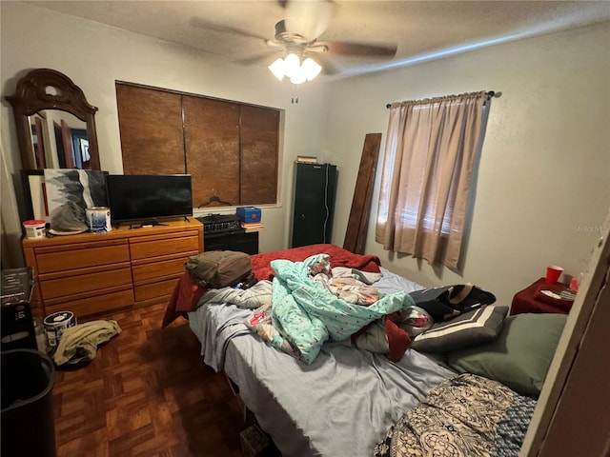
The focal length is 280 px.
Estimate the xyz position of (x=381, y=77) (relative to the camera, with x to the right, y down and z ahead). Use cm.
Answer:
(85, -168, 310)

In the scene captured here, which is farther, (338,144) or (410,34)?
(338,144)

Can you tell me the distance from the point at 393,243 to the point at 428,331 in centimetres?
175

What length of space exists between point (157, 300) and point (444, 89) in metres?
3.34

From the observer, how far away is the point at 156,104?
2789 millimetres

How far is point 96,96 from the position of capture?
7.97 feet

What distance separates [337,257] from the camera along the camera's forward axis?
8.15ft

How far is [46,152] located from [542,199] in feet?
12.9

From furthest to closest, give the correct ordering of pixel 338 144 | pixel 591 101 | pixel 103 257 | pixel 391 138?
1. pixel 338 144
2. pixel 391 138
3. pixel 103 257
4. pixel 591 101

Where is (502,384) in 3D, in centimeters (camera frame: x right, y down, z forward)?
(81, 64, 114)

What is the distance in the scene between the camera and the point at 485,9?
172 centimetres

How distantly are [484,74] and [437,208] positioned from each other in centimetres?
117

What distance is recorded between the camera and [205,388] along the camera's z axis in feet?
5.73

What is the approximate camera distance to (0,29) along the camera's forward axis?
2.03m

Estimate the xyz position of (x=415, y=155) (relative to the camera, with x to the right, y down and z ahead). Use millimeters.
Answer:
(1109, -734, 2811)

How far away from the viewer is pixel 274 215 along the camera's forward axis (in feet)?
12.6

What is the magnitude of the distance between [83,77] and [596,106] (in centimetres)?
385

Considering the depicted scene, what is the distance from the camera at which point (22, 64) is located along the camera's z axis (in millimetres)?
2131

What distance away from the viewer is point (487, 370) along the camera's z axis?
47.2 inches

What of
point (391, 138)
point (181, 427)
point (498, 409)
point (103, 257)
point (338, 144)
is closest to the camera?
point (498, 409)

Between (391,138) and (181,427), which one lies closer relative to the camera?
(181,427)

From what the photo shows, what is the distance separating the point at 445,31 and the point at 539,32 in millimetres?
644
